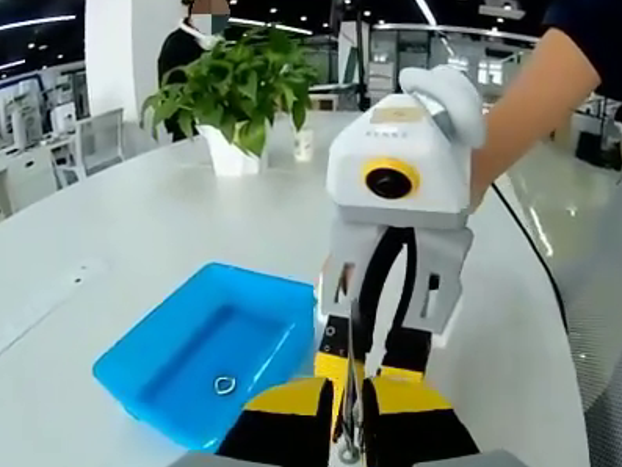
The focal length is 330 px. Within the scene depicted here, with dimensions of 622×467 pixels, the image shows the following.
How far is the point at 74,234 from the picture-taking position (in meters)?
0.521

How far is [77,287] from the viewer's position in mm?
369

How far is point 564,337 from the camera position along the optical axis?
0.813 ft

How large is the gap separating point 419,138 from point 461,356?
209 mm

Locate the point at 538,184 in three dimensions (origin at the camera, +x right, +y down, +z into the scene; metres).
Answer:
(2.493, -0.547, 3.013)

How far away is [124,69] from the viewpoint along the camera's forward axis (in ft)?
8.314

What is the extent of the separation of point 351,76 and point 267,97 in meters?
1.464

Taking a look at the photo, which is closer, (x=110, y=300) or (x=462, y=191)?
(x=462, y=191)

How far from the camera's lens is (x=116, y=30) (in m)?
2.390

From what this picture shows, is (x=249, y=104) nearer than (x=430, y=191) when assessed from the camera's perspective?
No

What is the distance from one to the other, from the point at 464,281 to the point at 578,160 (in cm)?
563.7

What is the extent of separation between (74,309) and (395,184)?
1.311 ft

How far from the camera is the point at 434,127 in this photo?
0.463 feet

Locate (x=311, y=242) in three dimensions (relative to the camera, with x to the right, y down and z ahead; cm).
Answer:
(0.0, 1.2, 45.6)

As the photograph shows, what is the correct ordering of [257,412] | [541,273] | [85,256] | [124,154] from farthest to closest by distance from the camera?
[124,154] > [85,256] > [541,273] > [257,412]

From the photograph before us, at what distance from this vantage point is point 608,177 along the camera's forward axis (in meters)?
3.242

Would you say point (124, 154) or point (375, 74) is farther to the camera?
point (375, 74)

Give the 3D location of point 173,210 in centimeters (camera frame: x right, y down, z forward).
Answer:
(-26.1, -4.2, 58.7)

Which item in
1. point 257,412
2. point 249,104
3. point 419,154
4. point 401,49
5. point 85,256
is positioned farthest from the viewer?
point 401,49

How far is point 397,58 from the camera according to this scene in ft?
17.021

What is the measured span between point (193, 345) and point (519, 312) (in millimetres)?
329

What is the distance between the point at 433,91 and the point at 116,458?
0.320 m

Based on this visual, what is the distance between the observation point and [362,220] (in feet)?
0.630
